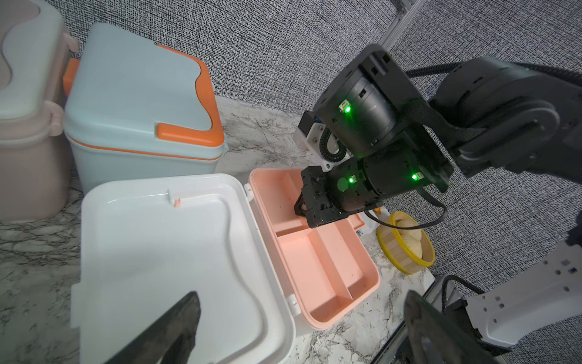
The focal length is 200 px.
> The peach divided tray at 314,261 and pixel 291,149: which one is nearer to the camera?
the peach divided tray at 314,261
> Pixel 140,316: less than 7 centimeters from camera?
no
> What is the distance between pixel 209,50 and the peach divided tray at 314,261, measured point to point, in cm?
57.1 centimeters
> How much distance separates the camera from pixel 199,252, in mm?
217 millimeters
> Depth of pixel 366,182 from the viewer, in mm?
205 millimeters
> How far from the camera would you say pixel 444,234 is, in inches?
26.5 inches
